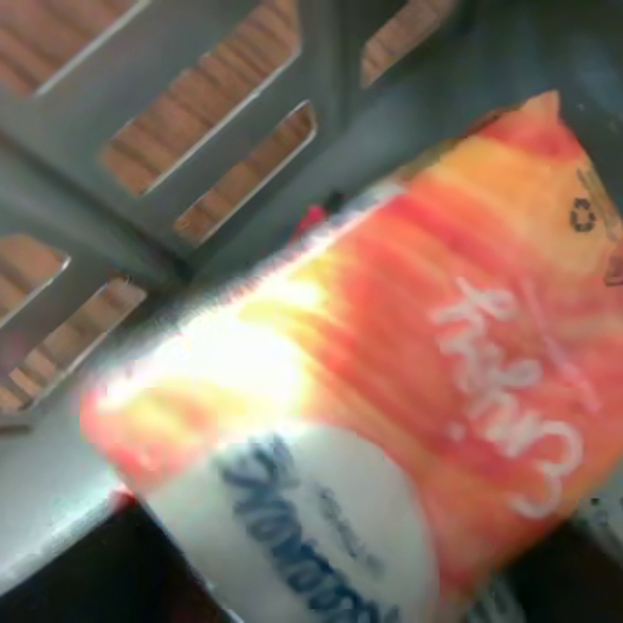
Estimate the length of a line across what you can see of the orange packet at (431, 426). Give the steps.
Physical span: about 4.6 cm
Edge pixels: (304, 242), (518, 551)
Apparent span = sqrt((518 - 304)^2 + (551 - 242)^2) = 376 px
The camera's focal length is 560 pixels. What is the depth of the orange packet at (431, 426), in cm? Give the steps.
Distance from the camera = focal length * physical span / apparent span = 560 * 4.6 / 376 = 6.9 cm
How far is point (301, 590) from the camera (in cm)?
6.2
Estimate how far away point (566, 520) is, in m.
0.073
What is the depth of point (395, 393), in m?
0.063
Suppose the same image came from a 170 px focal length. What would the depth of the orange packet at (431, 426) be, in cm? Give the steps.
Distance from the camera = focal length * physical span / apparent span = 170 * 4.6 / 376 = 2.1 cm
